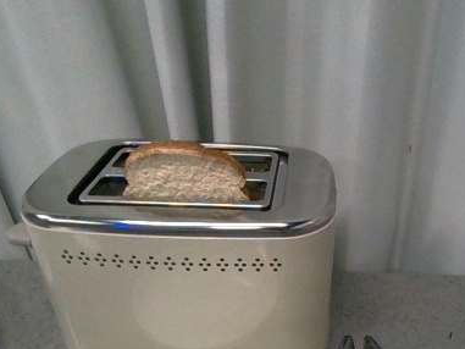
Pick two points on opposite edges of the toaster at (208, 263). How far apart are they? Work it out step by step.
Physical size ≈ 23.7 cm
Edges: (36, 259), (331, 267)
Size in the image = sqrt((331 - 36)^2 + (267 - 259)^2) = 295 px
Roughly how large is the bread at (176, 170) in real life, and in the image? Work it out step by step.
Physical size ≈ 9.4 cm
Edges: (123, 169), (244, 173)
Size in the image = sqrt((244 - 123)^2 + (173 - 169)^2) = 121 px
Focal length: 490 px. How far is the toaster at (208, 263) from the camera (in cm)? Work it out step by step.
Depth = focal length * physical size / size in the image = 490 * 23.7 / 295 = 39.4 cm
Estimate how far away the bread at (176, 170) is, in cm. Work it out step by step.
Depth = focal length * physical size / size in the image = 490 * 9.4 / 121 = 38.1 cm
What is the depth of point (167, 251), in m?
0.36
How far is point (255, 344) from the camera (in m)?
0.42
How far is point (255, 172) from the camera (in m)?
0.42
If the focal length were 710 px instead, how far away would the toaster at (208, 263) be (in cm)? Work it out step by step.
Depth = focal length * physical size / size in the image = 710 * 23.7 / 295 = 57.0 cm
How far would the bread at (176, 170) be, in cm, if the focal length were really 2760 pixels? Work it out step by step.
Depth = focal length * physical size / size in the image = 2760 * 9.4 / 121 = 214.4 cm
